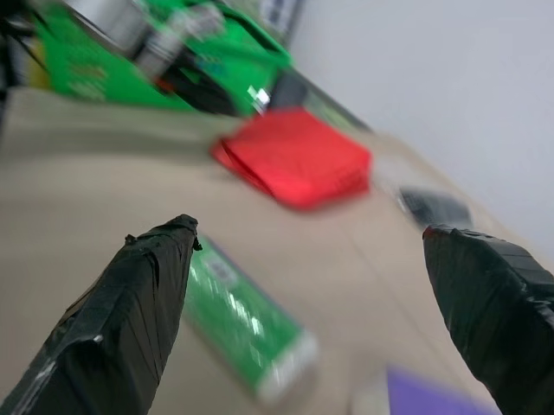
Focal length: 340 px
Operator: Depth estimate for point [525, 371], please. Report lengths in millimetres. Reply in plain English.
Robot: I'd say 62 mm.
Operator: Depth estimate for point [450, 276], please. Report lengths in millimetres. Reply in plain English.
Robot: I'd say 85 mm.
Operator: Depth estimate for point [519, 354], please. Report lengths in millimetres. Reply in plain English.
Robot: I'd say 63 mm.
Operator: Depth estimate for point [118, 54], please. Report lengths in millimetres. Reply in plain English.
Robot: I'd say 334 mm.
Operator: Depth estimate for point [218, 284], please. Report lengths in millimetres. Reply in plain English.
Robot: I'd say 247 mm.
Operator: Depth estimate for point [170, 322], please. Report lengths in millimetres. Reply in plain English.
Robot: I'd say 80 mm.
